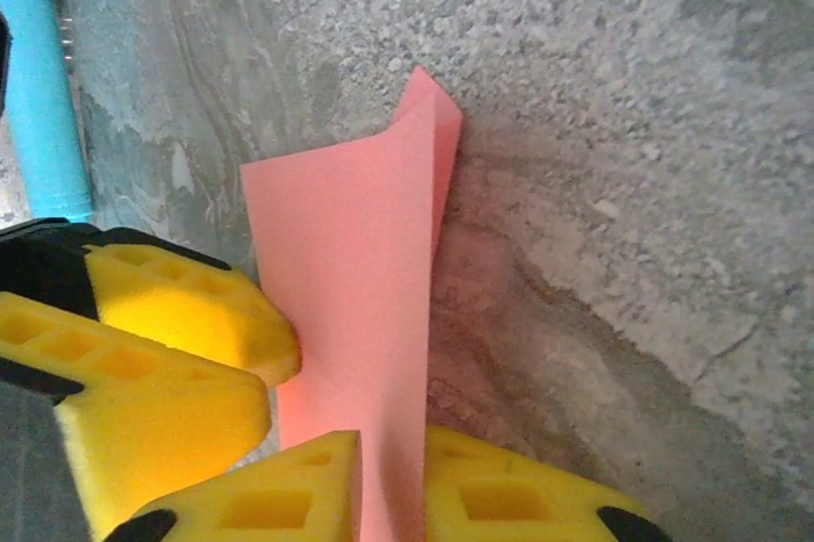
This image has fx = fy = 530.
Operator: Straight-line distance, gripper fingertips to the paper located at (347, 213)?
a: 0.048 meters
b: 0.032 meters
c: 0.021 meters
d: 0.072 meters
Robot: a
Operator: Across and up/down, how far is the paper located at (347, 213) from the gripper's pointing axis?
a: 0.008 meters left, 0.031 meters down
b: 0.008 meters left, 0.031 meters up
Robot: b
